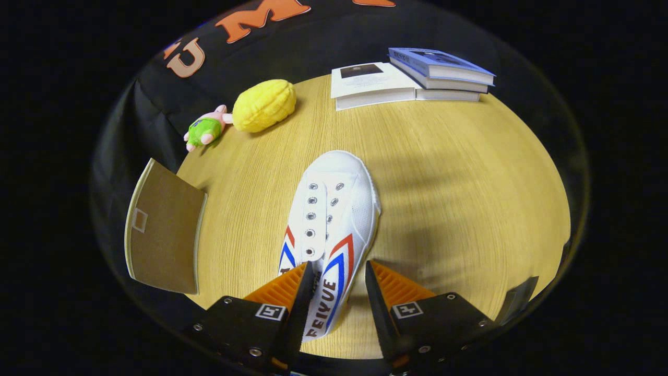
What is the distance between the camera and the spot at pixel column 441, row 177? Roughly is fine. 19 cm
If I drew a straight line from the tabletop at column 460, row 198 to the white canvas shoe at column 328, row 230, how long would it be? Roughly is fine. 16 cm
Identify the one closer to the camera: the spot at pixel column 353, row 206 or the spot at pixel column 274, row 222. the spot at pixel column 353, row 206
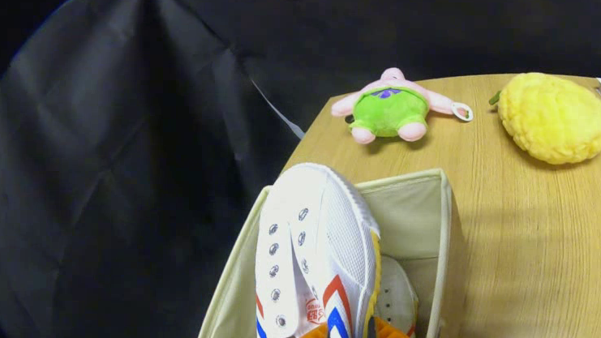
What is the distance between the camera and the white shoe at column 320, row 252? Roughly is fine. 13 cm
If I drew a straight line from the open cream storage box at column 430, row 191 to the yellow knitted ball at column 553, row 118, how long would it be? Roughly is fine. 23 cm
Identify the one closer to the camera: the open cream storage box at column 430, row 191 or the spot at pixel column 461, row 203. the open cream storage box at column 430, row 191
